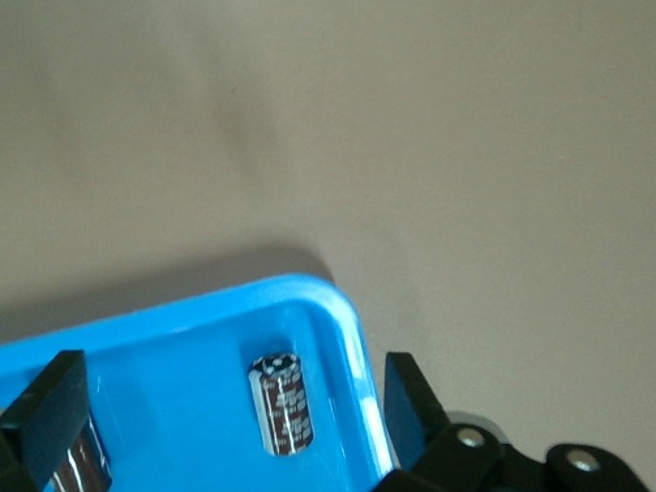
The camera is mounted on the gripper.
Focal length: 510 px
lateral correction for the electrolytic capacitor at [277, 377]:
Right
lateral correction for the blue tray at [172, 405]:
Left
remaining stroke from the fingertips to the blue tray:
124 millimetres
